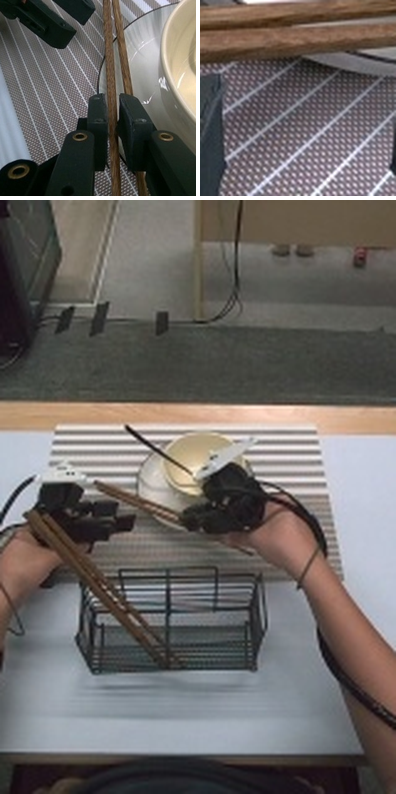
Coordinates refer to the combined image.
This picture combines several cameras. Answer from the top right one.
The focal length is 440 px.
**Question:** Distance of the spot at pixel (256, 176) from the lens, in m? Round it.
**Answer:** 0.13 metres.

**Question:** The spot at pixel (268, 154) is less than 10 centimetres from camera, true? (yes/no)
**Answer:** No.

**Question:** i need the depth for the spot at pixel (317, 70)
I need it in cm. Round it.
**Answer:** 17 centimetres.

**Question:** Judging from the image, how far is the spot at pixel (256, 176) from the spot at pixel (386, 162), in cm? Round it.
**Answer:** 5 centimetres.

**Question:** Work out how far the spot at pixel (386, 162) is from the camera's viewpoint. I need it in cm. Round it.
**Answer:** 15 centimetres.

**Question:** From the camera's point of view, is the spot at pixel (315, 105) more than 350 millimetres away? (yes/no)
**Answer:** No.

